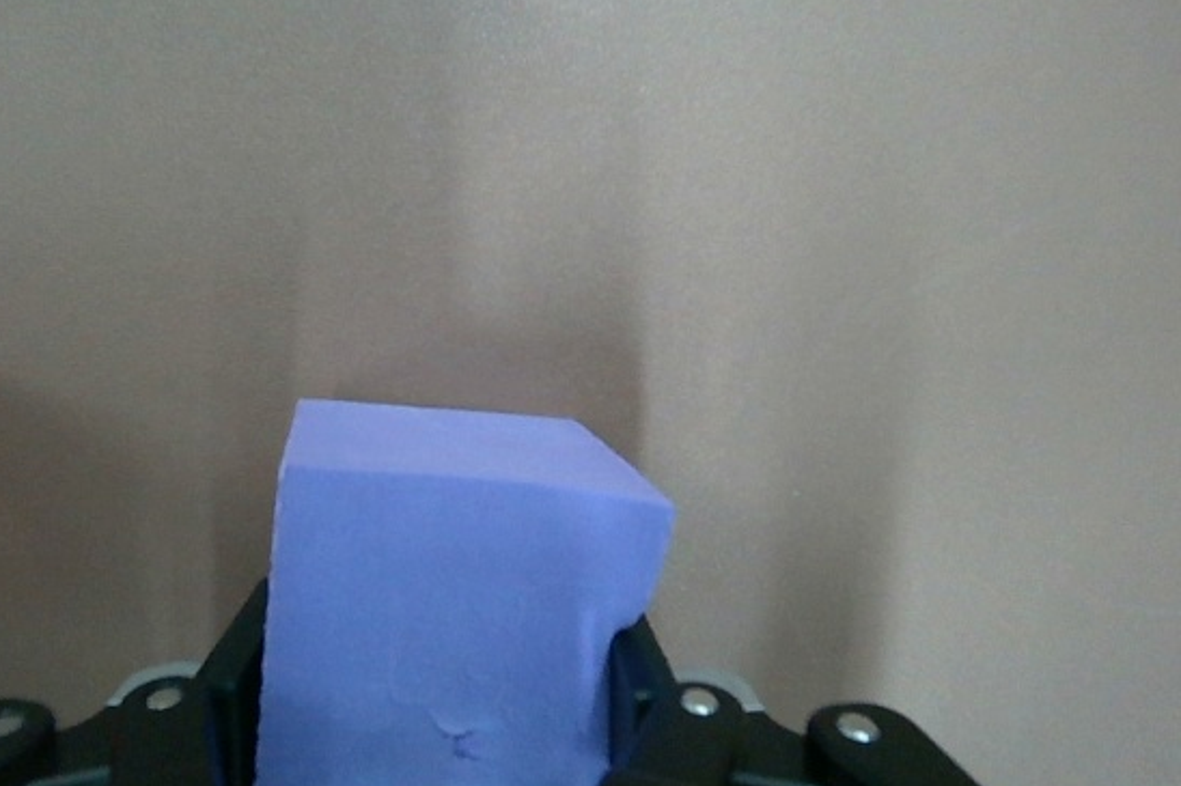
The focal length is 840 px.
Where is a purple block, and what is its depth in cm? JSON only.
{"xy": [464, 558], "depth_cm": 11.9}
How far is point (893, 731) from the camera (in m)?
0.107
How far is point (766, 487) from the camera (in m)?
0.190
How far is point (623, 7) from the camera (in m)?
0.176
